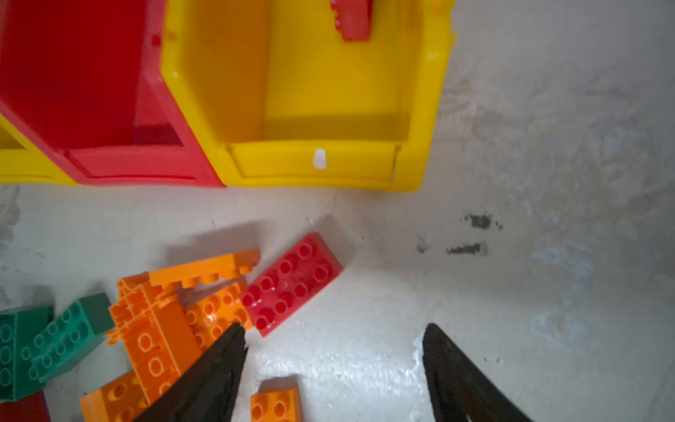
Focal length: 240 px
> Measured from the gripper's fingertips, which is farther: the green lego @ (71, 336) or the orange brick @ (275, 405)?
green lego
> Name the object, the red lego @ (291, 282) or the yellow bin @ (303, 107), that is closer to the gripper's fingertips.
red lego
